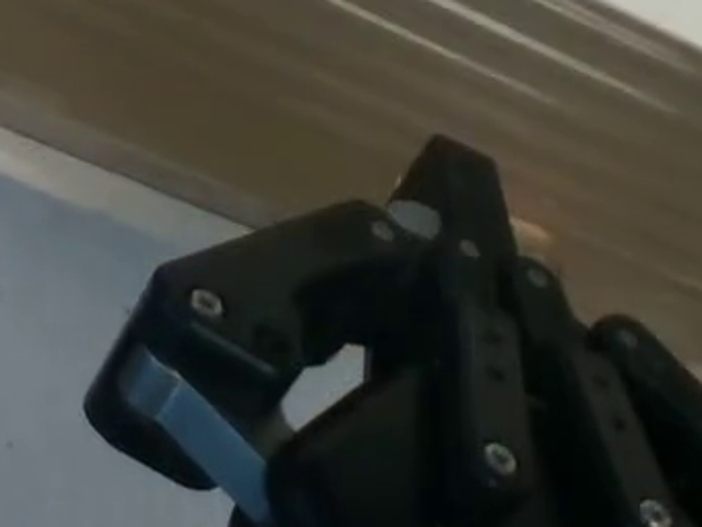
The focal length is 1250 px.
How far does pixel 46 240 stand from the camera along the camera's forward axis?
0.514 metres

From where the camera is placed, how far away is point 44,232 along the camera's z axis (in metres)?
0.512

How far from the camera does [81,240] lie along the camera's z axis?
0.515 metres

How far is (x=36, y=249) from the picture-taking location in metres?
0.515

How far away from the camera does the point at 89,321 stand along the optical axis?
530 mm

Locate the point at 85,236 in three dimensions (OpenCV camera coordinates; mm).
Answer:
(-109, -11, 514)

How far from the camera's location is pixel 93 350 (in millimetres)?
537

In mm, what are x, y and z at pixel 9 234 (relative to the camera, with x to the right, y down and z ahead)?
(-140, -12, 511)

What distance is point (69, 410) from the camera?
54.7 centimetres

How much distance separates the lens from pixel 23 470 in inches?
21.94

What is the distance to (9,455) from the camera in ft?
1.816
